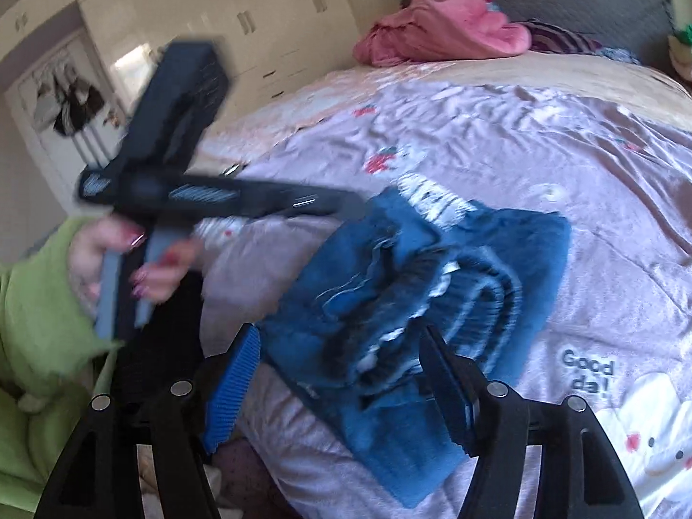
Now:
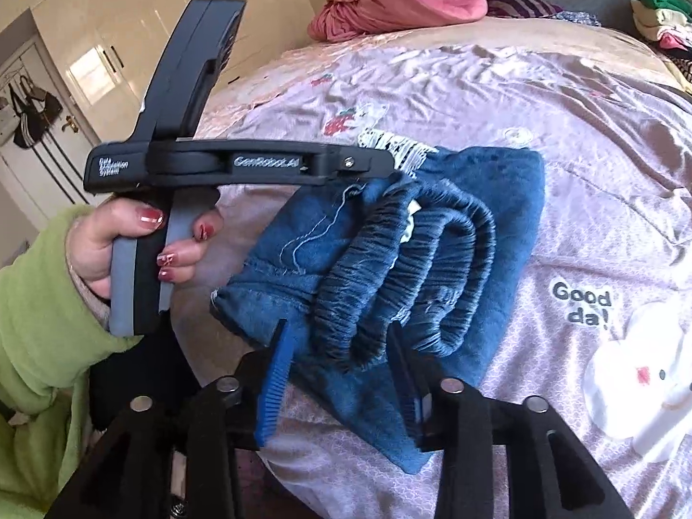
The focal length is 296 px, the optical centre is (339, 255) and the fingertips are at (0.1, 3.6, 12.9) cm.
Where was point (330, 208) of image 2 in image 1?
[365, 260]
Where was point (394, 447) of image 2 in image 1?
[396, 485]
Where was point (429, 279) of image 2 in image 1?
[454, 337]
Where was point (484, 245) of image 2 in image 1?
[508, 312]
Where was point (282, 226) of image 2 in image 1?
[318, 270]
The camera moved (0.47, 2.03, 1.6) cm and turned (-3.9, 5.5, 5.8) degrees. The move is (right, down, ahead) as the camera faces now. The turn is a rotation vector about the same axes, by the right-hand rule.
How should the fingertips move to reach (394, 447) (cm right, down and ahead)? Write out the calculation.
Match in image 1: (396, 485)
Lens distortion: too large to triangulate
Depth ≈ 11.5 cm
Right of the camera ≈ 2.6 cm
Down from the camera ≈ 9.0 cm
From the fingertips = (right, down, depth) − fingertips = (2.6, 9.0, 11.5) − (0.1, 3.6, 12.9) = (2.5, 5.4, -1.4) cm
If I closed now, would that point be between the fingertips? no
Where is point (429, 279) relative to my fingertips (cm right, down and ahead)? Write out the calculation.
Match in image 1: (454, 337)
Lens distortion: too large to triangulate
Depth ≈ 14.7 cm
Right of the camera ≈ 4.7 cm
Down from the camera ≈ 1.3 cm
From the fingertips = (right, down, depth) − fingertips = (4.7, 1.3, 14.7) − (0.1, 3.6, 12.9) = (4.6, -2.3, 1.8) cm
If I closed now, would that point be between the fingertips? no
